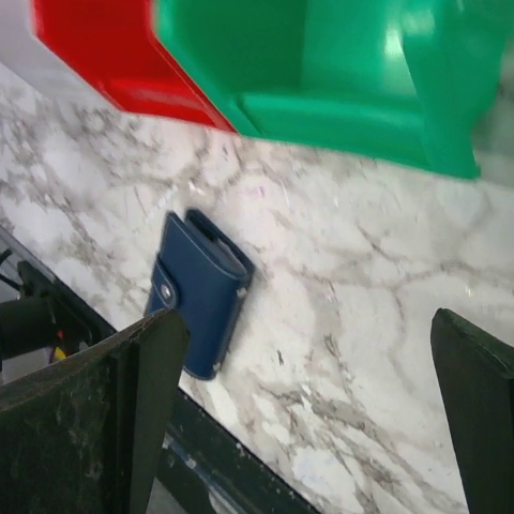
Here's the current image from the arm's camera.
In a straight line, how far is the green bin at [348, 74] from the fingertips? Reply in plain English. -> Measured at the fingertips, my distance to the green bin at [348, 74] is 129 millimetres.
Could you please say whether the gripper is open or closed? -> The gripper is open, with its two fingers well apart.
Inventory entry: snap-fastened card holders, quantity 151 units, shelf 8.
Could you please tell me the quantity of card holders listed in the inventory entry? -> 151 units
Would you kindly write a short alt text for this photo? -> A dark blue wallet-like item lies on a marbled surface near colourful plastic bins, seen between two dark gripper fingers.
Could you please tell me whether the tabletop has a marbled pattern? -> Yes, it does.
